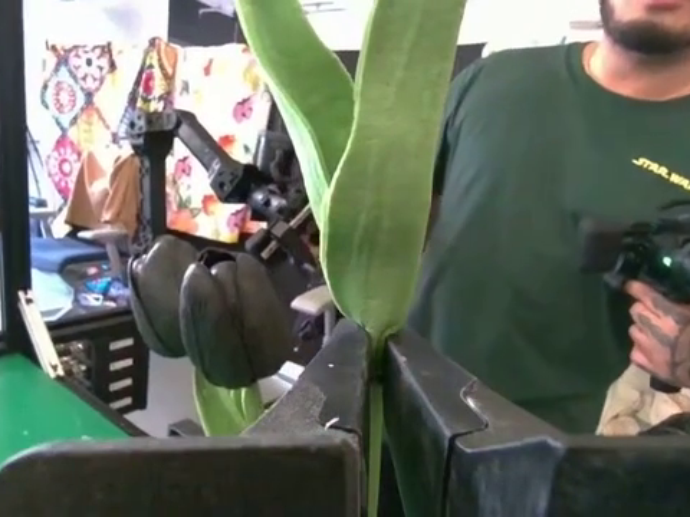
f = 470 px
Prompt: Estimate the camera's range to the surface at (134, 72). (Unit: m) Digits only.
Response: 2.85

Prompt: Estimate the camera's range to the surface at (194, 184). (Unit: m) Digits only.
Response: 2.81

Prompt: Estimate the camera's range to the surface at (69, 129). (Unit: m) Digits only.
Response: 3.19

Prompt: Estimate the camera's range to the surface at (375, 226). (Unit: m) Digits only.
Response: 0.10

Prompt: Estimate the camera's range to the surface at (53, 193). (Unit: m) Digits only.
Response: 3.18

